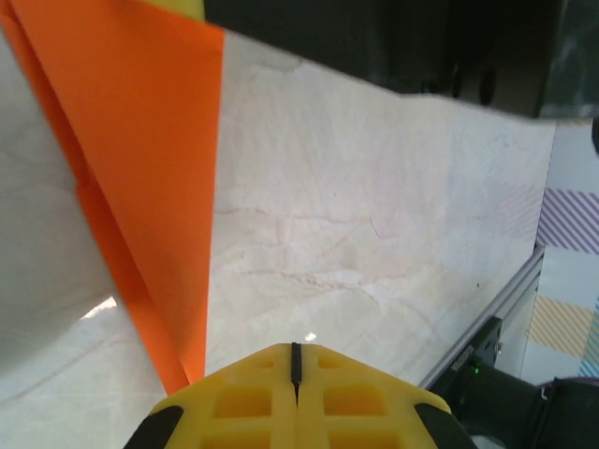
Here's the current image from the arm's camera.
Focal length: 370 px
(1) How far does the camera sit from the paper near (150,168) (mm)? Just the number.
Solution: 103
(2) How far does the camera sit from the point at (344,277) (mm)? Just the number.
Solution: 187
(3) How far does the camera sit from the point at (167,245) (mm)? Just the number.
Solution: 111
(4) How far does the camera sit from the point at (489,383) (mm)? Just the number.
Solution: 331
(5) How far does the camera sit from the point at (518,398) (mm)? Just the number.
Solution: 311
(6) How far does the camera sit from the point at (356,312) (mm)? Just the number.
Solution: 203
